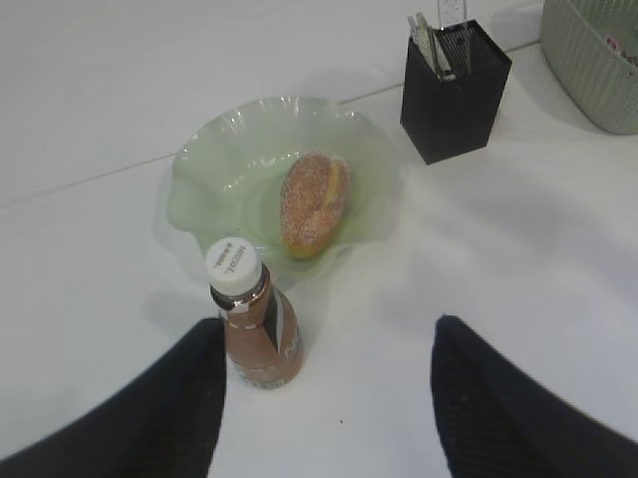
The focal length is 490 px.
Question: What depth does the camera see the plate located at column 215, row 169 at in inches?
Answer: About 19.6 inches.

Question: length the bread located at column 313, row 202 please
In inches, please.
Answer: About 3.8 inches.

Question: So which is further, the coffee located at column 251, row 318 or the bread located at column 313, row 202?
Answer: The bread.

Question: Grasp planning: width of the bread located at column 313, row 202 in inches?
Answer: About 2.4 inches.

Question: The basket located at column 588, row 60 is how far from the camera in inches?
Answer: About 19.9 inches.

